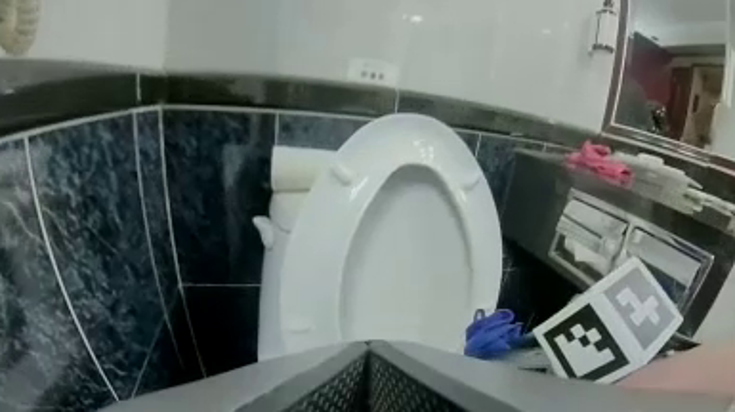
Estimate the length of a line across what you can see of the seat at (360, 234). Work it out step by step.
True size ≈ 39.0 cm
Edge pixels: (262, 240), (498, 228)
Size in pixels = √((498 - 262)² + (240 - 228)²) = 236 px
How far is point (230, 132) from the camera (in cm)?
51.9
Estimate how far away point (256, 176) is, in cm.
56.1
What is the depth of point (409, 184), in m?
0.415
